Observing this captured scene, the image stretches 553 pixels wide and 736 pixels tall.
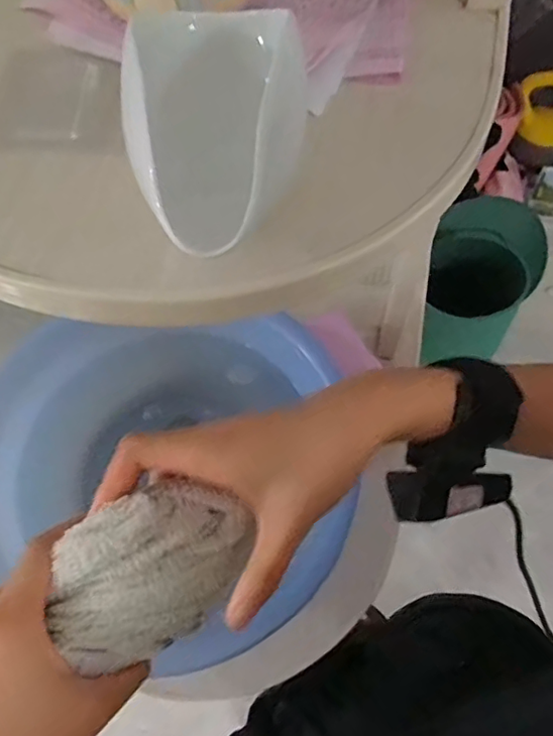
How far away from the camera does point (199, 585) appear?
11.13 inches

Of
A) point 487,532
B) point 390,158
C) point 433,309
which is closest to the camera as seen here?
point 390,158

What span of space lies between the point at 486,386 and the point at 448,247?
711mm

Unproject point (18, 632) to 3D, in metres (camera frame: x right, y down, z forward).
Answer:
(-0.112, 0.116, 0.253)

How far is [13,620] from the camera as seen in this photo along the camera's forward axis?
0.834 ft

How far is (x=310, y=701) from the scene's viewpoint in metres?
0.457

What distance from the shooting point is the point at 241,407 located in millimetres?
506

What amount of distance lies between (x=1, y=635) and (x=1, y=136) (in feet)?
0.691

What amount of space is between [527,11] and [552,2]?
56mm

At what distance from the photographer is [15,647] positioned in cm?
25.1

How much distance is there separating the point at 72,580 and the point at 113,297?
0.462ft

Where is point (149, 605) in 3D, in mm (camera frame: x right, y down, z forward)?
(-59, 111, 271)

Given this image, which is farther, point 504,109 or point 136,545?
point 504,109

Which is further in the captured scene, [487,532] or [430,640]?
[487,532]

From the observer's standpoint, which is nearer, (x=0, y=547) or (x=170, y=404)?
(x=0, y=547)

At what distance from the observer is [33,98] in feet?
0.840

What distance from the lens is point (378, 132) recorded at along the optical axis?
248mm

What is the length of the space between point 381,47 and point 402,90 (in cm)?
2.8

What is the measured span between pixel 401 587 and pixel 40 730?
127.9 cm

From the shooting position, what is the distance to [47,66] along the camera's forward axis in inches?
10.41

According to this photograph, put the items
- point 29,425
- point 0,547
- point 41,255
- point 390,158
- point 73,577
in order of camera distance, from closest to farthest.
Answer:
point 41,255 < point 390,158 < point 73,577 < point 0,547 < point 29,425

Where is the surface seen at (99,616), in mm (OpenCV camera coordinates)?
(-82, 115, 267)

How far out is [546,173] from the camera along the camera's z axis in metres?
1.366
